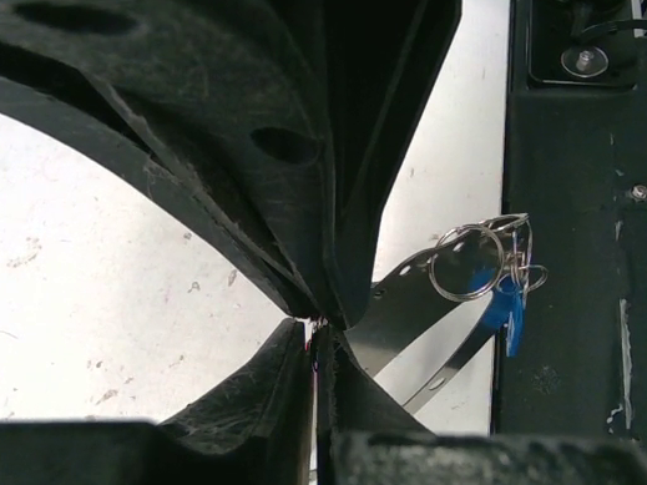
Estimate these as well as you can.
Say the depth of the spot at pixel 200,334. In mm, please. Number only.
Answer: 316
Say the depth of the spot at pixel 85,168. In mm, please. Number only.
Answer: 389
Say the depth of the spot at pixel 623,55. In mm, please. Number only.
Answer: 370
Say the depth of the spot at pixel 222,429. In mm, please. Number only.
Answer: 73
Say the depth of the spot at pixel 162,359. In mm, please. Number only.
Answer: 311
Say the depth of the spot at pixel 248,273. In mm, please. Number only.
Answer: 115
